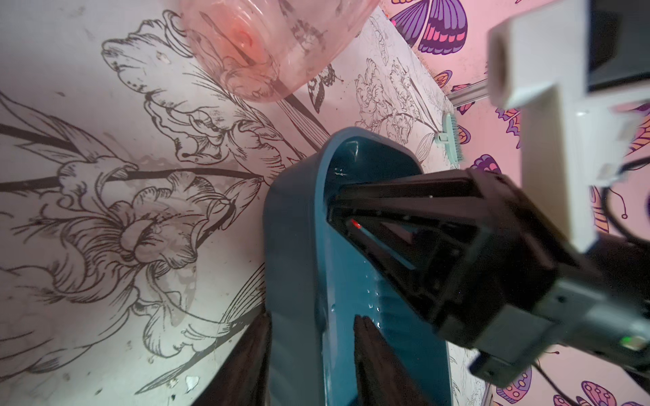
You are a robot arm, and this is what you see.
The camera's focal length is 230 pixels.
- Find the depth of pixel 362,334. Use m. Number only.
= 0.084
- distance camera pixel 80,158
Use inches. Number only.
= 3.8
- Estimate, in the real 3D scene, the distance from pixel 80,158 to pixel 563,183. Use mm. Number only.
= 194
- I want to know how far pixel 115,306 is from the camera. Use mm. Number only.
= 100
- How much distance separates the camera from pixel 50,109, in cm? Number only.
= 9.2
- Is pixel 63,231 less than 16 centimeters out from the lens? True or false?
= true
